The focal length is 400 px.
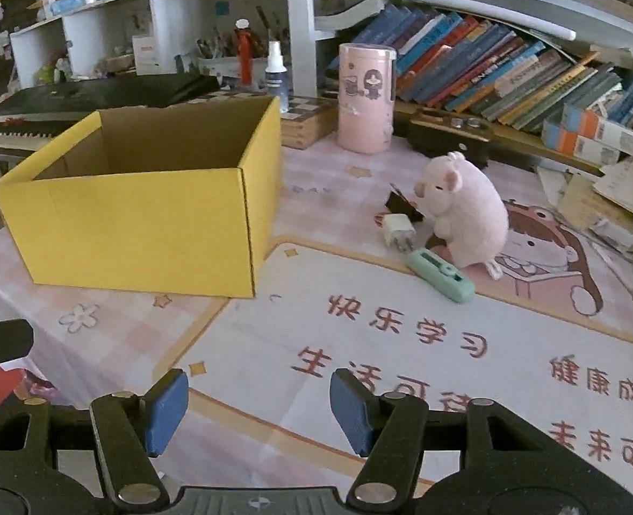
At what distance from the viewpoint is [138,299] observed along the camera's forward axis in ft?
1.07

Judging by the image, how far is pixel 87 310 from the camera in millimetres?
312

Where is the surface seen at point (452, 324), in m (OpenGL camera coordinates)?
(0.114, -0.053, -0.316)

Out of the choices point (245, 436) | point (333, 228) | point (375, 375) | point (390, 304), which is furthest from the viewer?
point (333, 228)

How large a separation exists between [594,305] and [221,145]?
0.46 meters

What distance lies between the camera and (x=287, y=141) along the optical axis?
1.976 ft

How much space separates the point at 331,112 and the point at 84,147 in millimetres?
402

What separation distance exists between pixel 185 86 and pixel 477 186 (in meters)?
0.66

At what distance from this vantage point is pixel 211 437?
22.9cm

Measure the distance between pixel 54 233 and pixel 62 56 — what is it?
1.19m

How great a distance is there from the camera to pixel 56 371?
0.31 m

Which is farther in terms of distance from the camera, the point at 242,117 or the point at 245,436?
the point at 242,117

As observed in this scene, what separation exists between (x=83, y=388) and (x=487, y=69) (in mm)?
753

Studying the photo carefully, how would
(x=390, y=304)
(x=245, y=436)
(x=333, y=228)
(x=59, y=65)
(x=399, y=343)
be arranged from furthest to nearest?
(x=59, y=65) → (x=333, y=228) → (x=390, y=304) → (x=399, y=343) → (x=245, y=436)

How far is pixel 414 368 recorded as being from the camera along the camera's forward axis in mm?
280

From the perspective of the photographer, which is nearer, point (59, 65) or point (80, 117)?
point (80, 117)

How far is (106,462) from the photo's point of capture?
0.186 ft

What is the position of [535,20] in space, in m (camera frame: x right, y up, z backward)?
(0.382, 0.394, -0.512)

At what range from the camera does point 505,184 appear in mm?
543

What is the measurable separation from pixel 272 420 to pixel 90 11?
4.252ft

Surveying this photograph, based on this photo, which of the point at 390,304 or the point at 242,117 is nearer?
the point at 390,304

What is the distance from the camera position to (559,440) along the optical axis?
0.23 meters

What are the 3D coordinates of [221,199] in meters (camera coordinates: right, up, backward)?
(-0.066, 0.041, -0.275)
